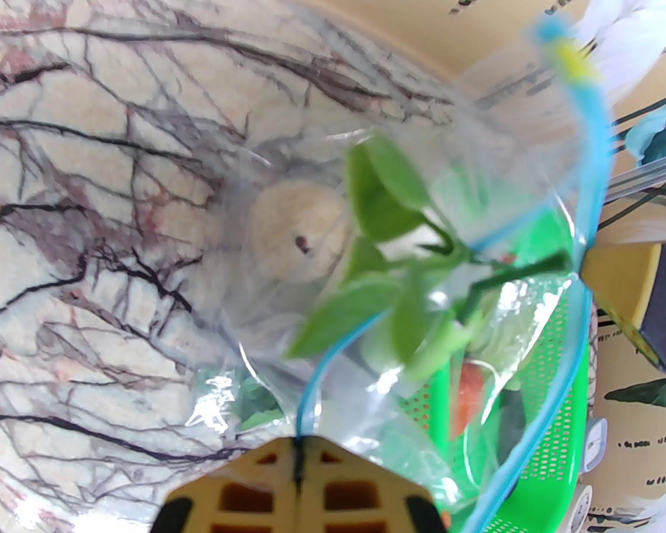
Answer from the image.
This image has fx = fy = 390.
farther from camera: the point at column 167, row 187 or the pale bulb near column 300, row 238? Answer in a sentence. Answer: The pale bulb near column 300, row 238 is deeper.
farther from camera: the point at column 617, row 269 or the point at column 621, row 339? Answer in a sentence. Answer: The point at column 621, row 339 is deeper.
farther from camera: the point at column 145, row 38 or the point at column 51, row 418? Answer in a sentence. Answer: The point at column 145, row 38 is deeper.
